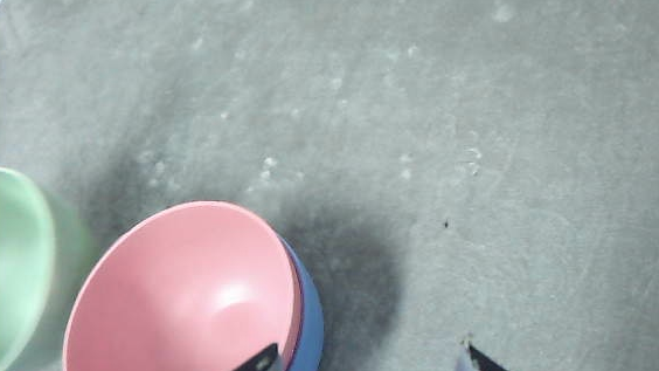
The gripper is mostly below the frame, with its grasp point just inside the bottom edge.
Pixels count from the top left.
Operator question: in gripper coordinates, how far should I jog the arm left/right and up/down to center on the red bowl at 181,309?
5.2in left / 3.9in down
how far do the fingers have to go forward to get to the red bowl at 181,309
8.6in
